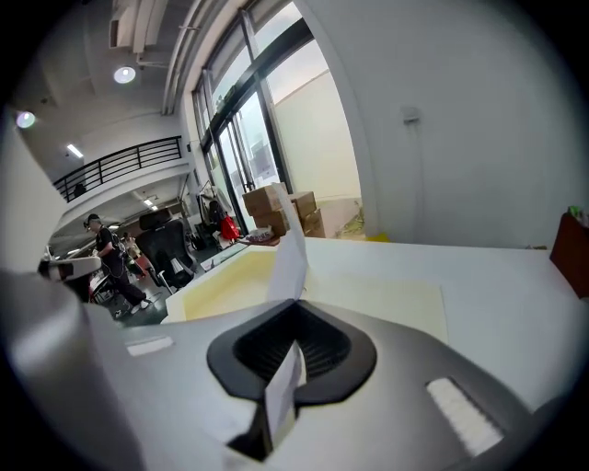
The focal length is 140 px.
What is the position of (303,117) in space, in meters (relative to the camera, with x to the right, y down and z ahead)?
(0.062, -1.163, 1.159)

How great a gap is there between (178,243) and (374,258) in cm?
171.4

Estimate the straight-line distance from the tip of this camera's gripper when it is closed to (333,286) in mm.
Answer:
204

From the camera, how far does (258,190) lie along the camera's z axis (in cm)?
85.0

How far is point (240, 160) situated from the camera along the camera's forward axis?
6.589ft

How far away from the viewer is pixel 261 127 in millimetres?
1519

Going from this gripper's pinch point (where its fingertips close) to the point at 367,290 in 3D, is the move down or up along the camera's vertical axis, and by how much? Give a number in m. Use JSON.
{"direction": "down", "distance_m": 0.060}

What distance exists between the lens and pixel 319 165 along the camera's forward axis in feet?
4.227

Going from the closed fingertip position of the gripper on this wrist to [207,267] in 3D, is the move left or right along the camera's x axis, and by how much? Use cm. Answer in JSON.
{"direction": "left", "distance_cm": 56.3}

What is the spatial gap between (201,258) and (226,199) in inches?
60.43

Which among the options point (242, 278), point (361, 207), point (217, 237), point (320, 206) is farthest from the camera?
point (217, 237)

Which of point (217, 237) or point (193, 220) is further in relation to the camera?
point (193, 220)

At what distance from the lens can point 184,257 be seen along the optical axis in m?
1.302

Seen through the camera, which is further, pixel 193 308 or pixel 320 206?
pixel 320 206

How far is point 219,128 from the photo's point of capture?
2091 mm

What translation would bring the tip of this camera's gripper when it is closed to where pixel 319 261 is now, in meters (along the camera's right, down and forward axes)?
(0.071, 0.029, 0.279)

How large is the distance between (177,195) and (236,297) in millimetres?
6298

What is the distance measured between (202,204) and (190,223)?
6.671ft

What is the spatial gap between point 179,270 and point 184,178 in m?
4.865

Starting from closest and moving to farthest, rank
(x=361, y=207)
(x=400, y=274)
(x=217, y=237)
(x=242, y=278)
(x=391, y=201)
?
(x=400, y=274)
(x=242, y=278)
(x=391, y=201)
(x=361, y=207)
(x=217, y=237)

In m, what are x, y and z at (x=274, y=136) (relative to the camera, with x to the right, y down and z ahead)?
(-0.255, -1.101, 1.393)

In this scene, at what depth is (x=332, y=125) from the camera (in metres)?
1.032

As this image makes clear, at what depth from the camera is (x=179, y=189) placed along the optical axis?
171.49 inches

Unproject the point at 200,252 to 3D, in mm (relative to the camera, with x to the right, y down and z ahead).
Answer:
(-2642, 539, 3326)

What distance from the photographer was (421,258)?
268 millimetres

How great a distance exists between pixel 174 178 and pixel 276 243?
525.0 centimetres

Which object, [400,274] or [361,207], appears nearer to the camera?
[400,274]
